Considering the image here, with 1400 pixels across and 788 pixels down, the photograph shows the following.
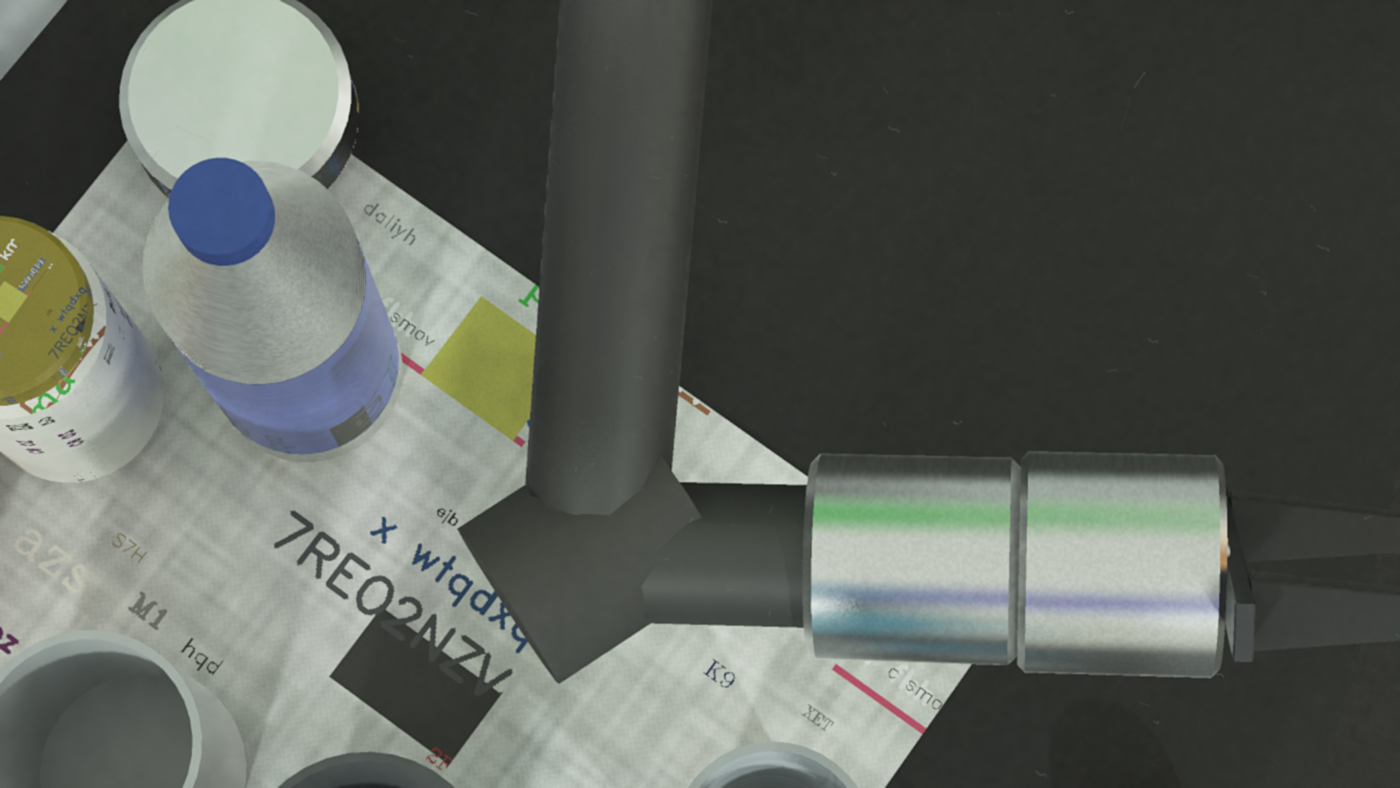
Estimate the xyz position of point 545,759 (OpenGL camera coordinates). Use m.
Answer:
(-0.056, -0.132, -1.024)

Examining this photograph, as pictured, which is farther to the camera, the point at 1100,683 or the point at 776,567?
the point at 1100,683

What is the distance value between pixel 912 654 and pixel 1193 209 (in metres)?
0.268

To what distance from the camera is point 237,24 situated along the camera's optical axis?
41.22 inches

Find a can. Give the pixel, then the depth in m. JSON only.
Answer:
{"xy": [238, 90], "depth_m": 1.041}

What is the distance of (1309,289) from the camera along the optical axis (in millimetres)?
1066

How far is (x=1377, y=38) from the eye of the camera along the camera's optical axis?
108.9 centimetres

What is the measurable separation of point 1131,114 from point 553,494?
1.036 ft

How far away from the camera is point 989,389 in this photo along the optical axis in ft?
3.467

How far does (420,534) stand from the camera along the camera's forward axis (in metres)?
1.042

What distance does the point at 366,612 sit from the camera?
3.396 feet

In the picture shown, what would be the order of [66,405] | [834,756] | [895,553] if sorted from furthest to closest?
[834,756] → [66,405] → [895,553]

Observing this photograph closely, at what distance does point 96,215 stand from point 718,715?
29.9 centimetres

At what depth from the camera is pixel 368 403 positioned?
3.308 feet

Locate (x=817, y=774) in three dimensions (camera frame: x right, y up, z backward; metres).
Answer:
(0.039, -0.125, -0.938)

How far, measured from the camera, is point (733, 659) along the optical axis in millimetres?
1033

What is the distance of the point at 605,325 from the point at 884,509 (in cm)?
10.3

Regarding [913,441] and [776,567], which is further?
[913,441]
